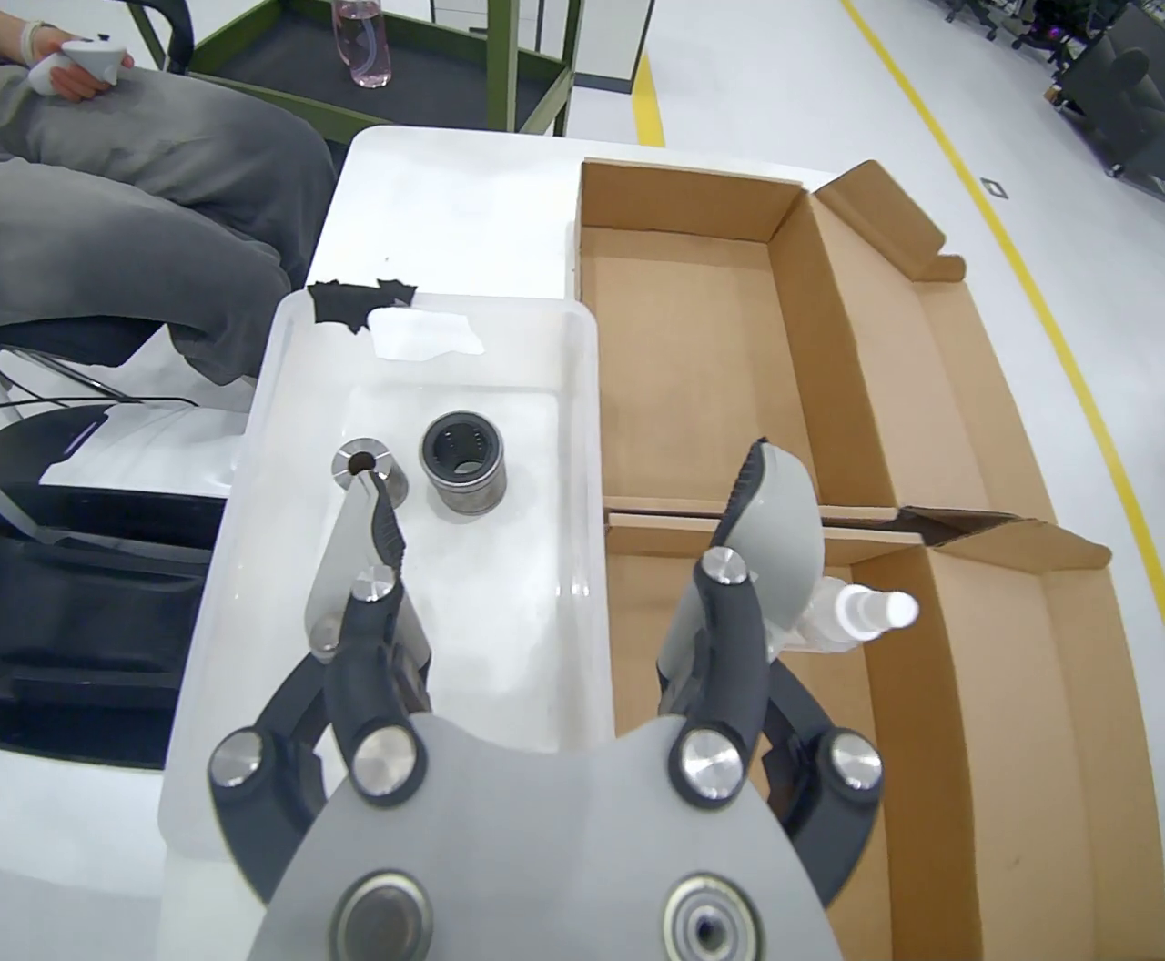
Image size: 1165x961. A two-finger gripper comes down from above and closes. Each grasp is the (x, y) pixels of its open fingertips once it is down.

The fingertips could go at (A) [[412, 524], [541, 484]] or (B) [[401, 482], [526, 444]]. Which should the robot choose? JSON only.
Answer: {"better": "B", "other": "slips"}

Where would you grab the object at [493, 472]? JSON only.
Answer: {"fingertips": [[412, 480], [517, 450]]}

